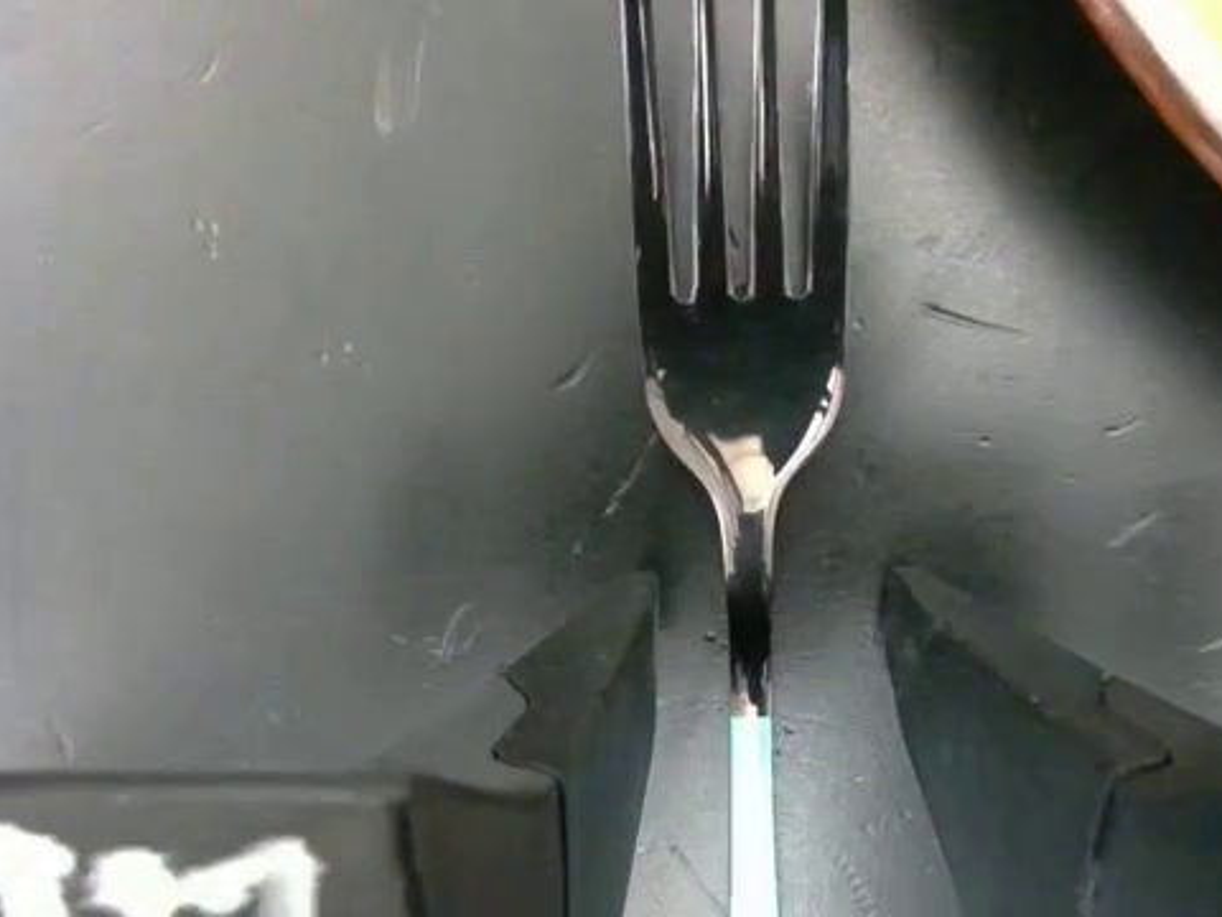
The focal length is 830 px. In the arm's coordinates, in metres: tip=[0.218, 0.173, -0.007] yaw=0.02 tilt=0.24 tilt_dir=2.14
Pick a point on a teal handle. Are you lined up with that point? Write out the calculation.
Teal handle: pixel (752, 811)
Going straight down, the gripper lands at: (768, 600)
Error right in the image ≈ -0.002 m
Error up in the image ≈ -0.029 m
Image right, in the arm's axes = (cos(yaw), sin(yaw)) = (cos(0.02), sin(0.02)) = (1.000, 0.020)
Image up, in the arm's axes = (-sin(yaw), cos(yaw)) = (-0.020, 1.000)
Move = error right × image right + error up × image up = -0.002 × (1.000, 0.020) + (-0.029) × (-0.020, 1.000) = (-0.001, -0.029) m
New position = tip + move = (0.218, 0.173) + (-0.001, -0.029) = (0.217, 0.144) m
Distance to move = √((-0.001)² + (-0.029)²) = 0.029 m
Lined up (within 0.02 m)? 0.029 ≥ 0.02, so no
